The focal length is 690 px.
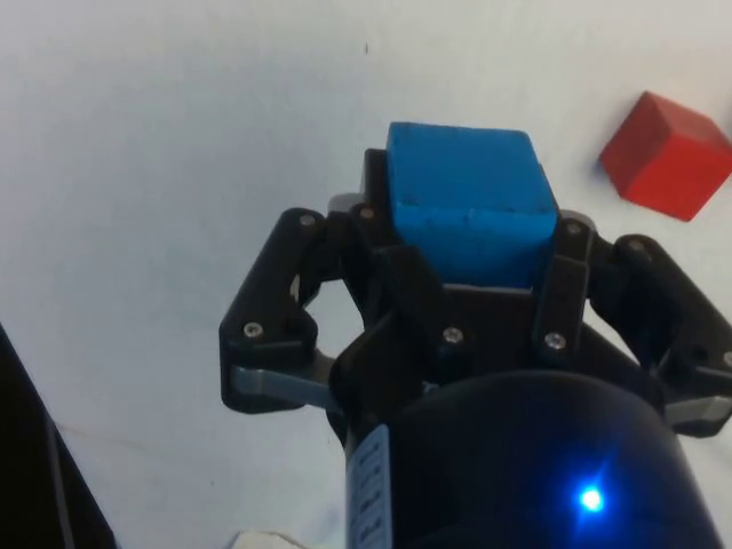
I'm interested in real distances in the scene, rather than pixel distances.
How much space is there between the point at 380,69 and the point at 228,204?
0.14 meters

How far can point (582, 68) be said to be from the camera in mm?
410

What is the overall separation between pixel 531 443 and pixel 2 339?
553 millimetres

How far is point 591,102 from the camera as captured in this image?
0.42 meters

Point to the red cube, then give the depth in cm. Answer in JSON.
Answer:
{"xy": [668, 170], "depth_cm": 39.7}

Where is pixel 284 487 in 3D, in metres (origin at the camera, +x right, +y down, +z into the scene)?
(-0.084, 0.200, 0.696)

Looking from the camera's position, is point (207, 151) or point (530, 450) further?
point (207, 151)

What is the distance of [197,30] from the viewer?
0.40 meters

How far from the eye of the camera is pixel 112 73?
0.41m

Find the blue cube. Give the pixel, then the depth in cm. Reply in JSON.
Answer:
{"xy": [469, 197], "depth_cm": 18.2}

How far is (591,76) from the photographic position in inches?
16.25

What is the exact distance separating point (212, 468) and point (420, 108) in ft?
1.37

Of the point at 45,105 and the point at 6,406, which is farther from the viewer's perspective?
the point at 6,406

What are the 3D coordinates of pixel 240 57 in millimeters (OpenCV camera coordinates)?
(-74, -133, 406)

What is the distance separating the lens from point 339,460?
0.67m

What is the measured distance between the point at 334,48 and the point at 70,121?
0.562ft

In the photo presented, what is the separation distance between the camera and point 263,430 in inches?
25.02

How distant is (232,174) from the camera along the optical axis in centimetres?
45.7

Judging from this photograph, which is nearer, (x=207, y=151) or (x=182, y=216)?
(x=207, y=151)
